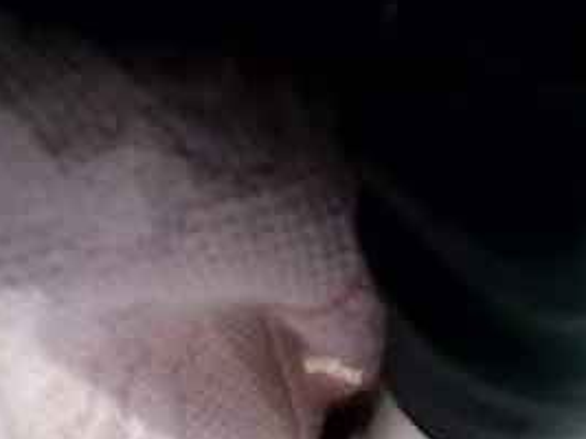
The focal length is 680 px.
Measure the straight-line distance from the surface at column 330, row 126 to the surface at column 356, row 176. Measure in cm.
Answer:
About 1.3cm.
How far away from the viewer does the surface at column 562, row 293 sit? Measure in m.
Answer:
Roughly 0.063m from the viewpoint.
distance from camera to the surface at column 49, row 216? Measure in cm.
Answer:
Looks like 10.6cm.
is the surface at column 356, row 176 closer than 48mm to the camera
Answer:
No
